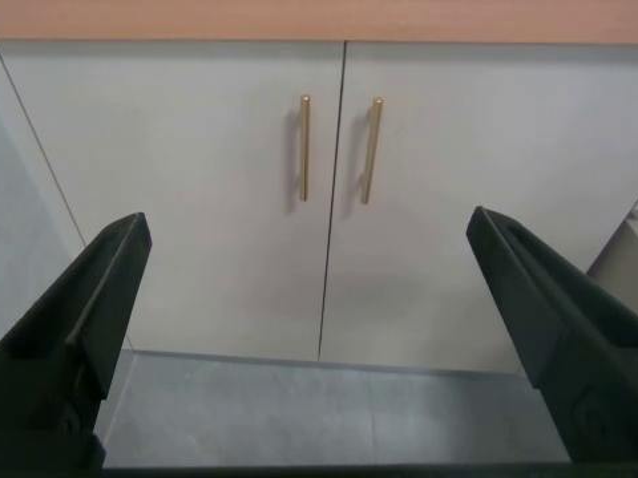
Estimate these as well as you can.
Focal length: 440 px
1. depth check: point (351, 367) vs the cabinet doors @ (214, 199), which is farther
Point (351, 367) is further.
